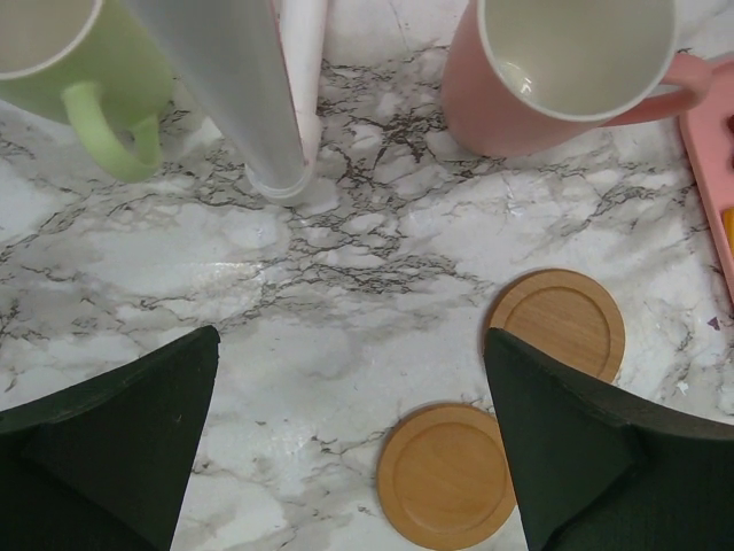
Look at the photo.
When the pink mug at 541,71 and the pale green mug at 80,63 are compared, the object farther from the robot's fingertips is the pink mug.
The gripper is, relative to the pink tray at 707,134 in this image, on the left.
With the pink tray at 707,134 as reference, camera depth of the pale green mug at 80,63: closer.
